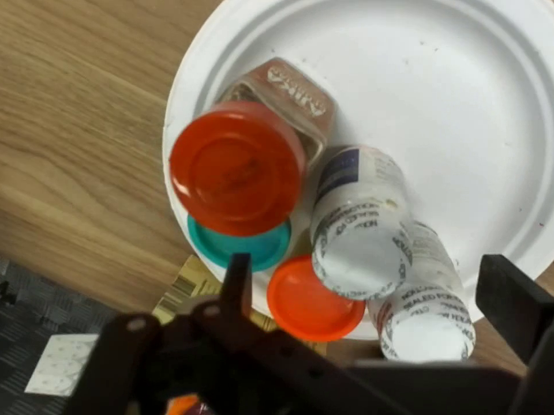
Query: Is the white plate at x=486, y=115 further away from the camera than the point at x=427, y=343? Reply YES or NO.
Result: YES.
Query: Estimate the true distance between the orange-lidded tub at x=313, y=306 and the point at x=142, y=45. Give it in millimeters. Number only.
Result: 165
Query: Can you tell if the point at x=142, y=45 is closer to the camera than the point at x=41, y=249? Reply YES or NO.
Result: YES.
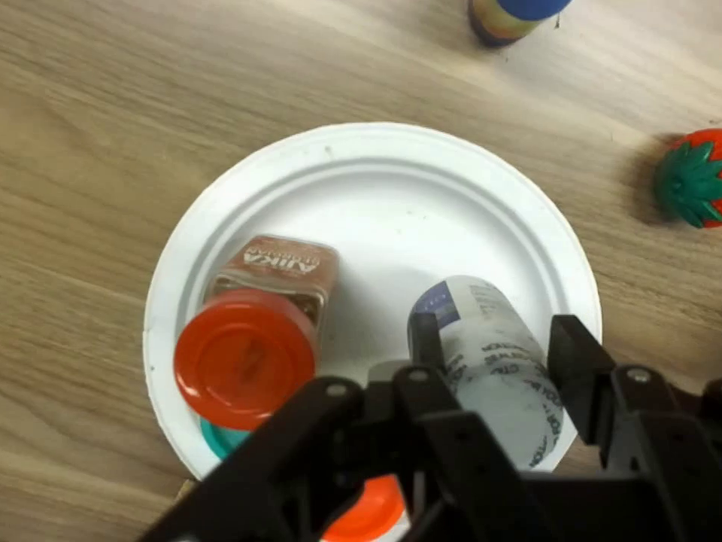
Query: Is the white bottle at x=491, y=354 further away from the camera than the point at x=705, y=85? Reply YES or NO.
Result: NO.
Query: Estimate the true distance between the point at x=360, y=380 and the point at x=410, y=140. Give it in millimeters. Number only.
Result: 126
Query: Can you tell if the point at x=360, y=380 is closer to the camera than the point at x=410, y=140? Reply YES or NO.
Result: NO.
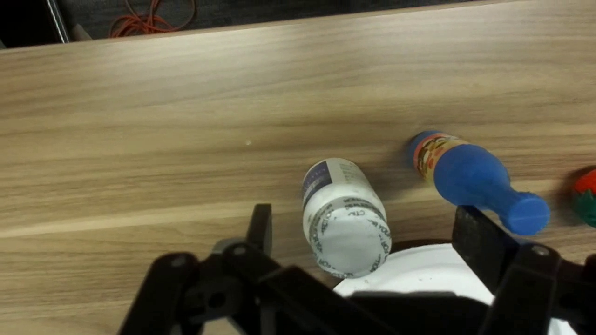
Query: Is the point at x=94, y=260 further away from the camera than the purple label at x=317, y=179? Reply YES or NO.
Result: YES.
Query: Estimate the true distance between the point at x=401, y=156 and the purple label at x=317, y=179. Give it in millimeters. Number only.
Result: 71
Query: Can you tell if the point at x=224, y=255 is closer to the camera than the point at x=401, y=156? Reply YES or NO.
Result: YES.
